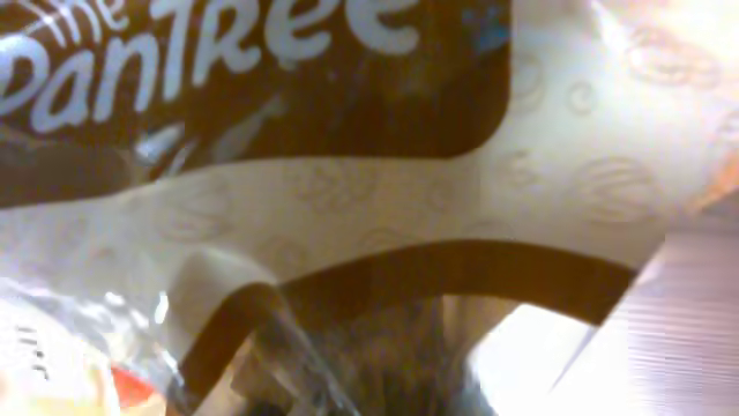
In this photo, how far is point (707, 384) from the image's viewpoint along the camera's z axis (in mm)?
129

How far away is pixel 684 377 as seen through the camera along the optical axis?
0.130m

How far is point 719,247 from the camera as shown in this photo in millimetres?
118

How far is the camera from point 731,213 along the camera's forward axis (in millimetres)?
115

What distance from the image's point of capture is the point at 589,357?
0.438 feet

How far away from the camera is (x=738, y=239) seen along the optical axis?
4.59 inches
